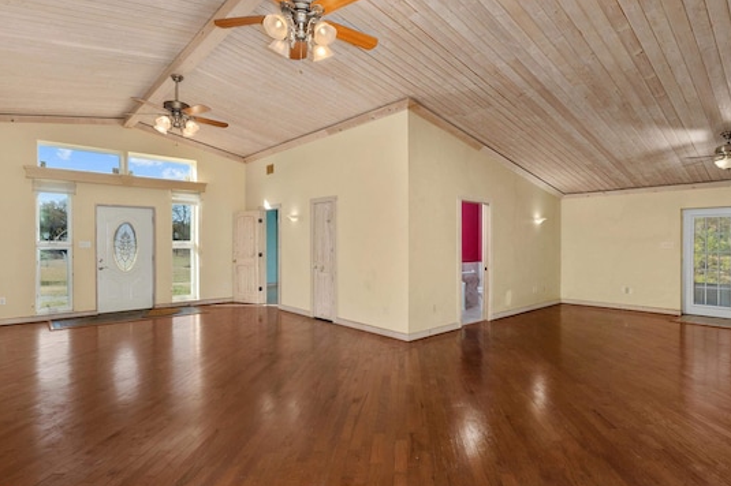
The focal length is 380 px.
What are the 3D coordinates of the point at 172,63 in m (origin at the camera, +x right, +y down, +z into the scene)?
(-2.39, -2.25, 5.00)

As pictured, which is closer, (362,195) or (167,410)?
(167,410)

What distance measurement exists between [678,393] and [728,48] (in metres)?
2.96

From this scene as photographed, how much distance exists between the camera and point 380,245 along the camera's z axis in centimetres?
542

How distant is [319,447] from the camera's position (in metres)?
2.49

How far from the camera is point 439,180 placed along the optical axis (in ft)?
17.9

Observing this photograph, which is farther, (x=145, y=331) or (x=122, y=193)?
(x=122, y=193)

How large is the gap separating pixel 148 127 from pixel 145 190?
3.91 feet

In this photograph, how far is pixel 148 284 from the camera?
7.78 meters

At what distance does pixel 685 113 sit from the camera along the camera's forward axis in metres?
4.14

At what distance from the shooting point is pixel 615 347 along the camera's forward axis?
4642 mm

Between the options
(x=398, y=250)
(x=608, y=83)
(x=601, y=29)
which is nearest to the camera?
(x=601, y=29)

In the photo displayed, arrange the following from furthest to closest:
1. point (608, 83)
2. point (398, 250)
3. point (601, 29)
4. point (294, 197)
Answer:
1. point (294, 197)
2. point (398, 250)
3. point (608, 83)
4. point (601, 29)

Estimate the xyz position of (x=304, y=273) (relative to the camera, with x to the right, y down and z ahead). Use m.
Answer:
(-1.08, 0.55, 6.96)

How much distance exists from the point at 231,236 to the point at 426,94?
18.8 ft

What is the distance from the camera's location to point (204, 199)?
8361mm

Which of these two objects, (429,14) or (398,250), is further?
(398,250)

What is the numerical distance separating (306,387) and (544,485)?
214 cm

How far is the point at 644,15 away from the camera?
2824 mm

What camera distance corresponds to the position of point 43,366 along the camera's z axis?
428cm

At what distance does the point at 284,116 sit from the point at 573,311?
20.7ft

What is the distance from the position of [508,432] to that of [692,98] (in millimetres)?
3931

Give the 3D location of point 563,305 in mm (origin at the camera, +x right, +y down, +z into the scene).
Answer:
(4268, 1335, 7942)
